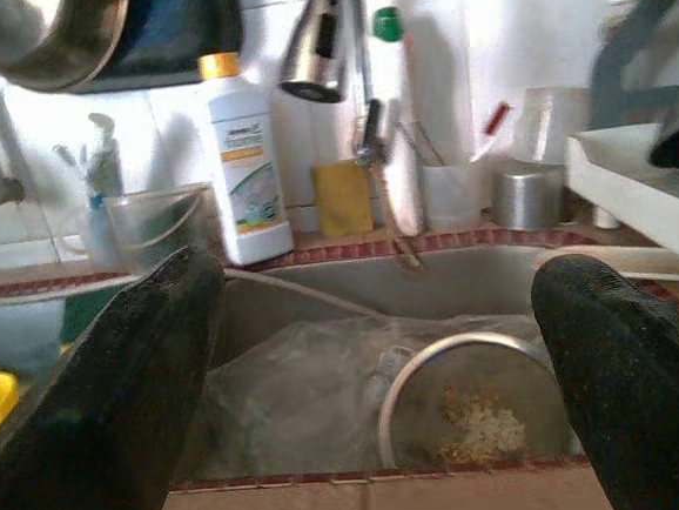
estimated depth of the point at 296,381: 49.7 cm
farther of the point at 353,196 and the point at 593,183: the point at 353,196
the metal strainer @ 469,414 camera range: 46.9 cm
